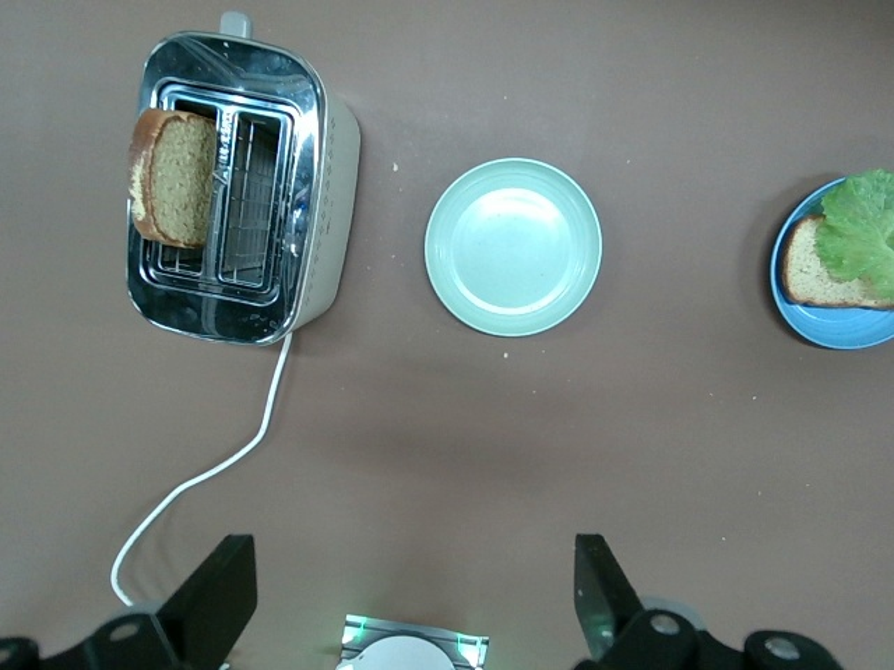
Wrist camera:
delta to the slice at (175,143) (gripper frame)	20.2 cm left, 19.2 cm up, 26.5 cm forward
